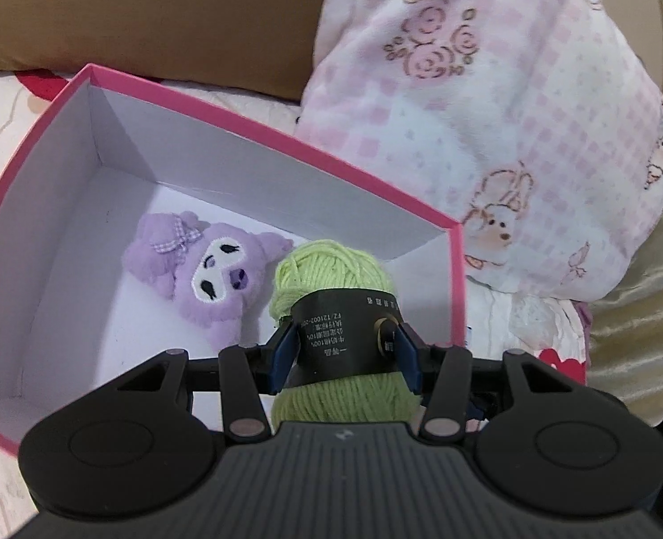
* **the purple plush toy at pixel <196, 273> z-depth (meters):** 0.205
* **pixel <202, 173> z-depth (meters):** 0.222
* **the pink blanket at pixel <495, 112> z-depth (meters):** 0.230
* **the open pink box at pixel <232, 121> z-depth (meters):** 0.175
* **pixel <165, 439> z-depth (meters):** 0.054
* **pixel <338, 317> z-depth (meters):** 0.144
